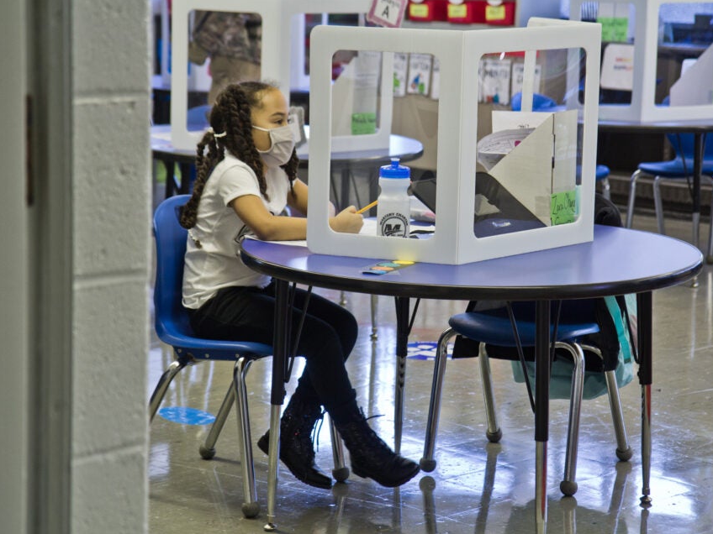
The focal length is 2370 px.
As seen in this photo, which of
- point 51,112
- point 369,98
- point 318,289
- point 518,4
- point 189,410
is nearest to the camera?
point 51,112

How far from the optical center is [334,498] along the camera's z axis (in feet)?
19.5

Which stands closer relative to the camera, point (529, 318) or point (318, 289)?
point (529, 318)

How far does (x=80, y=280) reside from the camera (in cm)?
274

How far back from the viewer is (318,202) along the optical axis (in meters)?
5.43

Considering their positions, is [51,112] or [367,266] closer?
[51,112]

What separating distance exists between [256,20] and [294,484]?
3.71 metres

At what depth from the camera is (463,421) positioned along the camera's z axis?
7.18m

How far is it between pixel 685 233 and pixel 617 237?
24.8 feet

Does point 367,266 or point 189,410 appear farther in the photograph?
point 189,410

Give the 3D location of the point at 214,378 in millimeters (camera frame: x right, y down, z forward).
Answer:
(-477, 375, 7988)

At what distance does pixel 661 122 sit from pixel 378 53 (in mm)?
3481

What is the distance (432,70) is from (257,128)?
517mm

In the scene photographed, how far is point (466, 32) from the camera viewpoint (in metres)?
4.94

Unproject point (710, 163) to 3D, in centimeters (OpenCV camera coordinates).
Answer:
(181, -53, 1214)

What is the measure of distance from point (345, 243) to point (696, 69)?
6631mm

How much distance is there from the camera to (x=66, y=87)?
2646 mm

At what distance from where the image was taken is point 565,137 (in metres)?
5.52

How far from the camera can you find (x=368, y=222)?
18.2ft

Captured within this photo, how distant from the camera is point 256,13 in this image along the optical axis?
9294mm

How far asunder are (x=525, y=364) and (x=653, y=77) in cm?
567

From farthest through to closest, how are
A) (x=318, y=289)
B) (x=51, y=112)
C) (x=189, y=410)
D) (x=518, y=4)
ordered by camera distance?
(x=518, y=4) > (x=318, y=289) > (x=189, y=410) > (x=51, y=112)

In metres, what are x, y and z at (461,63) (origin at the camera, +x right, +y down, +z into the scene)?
(0.22, -0.43, 4.97)
